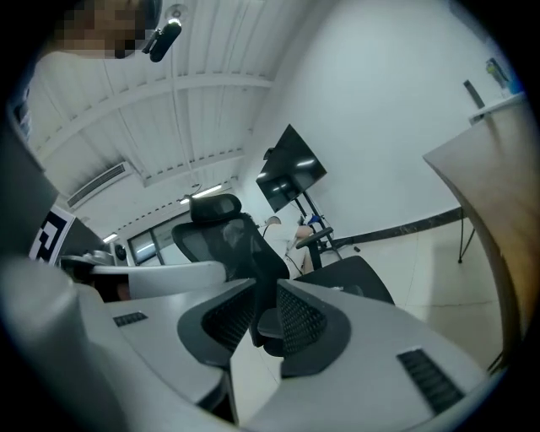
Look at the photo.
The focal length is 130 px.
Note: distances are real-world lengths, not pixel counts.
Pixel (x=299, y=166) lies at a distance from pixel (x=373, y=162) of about 0.78 m.
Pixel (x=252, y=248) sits 0.64 m from the camera.
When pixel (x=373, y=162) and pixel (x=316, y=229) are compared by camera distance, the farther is pixel (x=316, y=229).
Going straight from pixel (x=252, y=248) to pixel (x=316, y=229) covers 1.45 m.
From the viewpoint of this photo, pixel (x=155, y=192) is 2.39 m away.
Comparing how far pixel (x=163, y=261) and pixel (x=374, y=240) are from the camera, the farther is pixel (x=163, y=261).
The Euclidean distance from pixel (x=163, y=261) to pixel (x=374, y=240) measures 4.71 m.
